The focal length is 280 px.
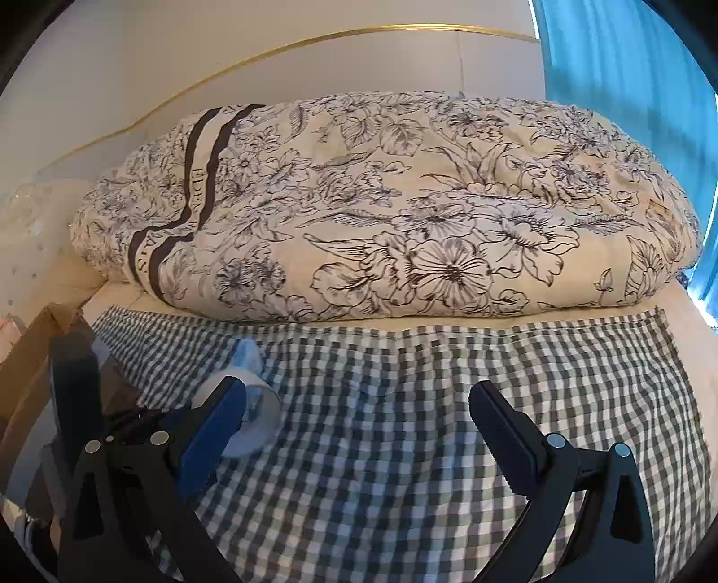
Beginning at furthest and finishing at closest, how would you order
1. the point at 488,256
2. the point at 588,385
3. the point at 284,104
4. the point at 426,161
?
1. the point at 284,104
2. the point at 426,161
3. the point at 488,256
4. the point at 588,385

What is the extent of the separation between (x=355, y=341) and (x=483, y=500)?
0.206m

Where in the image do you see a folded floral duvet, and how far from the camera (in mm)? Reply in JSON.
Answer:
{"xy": [382, 215], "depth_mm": 338}

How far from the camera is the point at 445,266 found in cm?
27.9

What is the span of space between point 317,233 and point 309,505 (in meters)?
0.296

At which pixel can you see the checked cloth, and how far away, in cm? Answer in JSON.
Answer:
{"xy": [404, 449], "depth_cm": 20.2}

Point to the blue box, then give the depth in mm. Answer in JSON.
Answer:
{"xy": [249, 354], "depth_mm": 247}

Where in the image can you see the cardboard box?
[27,372]

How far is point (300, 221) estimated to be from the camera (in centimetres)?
38.2

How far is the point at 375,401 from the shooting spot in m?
0.245

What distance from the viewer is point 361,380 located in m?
0.262

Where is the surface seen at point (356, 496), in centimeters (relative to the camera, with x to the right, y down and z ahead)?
(-0.1, 15.1, 17.6)

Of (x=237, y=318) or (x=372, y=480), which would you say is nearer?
(x=372, y=480)

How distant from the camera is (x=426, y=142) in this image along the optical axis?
0.416 m

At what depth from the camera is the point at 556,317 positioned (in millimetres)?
260

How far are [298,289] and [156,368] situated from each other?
0.246 m

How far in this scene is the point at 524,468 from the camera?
0.061 meters

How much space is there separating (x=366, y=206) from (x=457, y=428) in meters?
0.293

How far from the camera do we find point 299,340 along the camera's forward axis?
0.306m

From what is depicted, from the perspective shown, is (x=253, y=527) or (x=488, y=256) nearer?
(x=253, y=527)

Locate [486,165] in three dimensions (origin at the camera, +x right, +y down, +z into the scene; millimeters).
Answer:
(204, -216, 369)

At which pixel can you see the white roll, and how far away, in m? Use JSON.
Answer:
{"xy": [265, 408], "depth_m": 0.207}
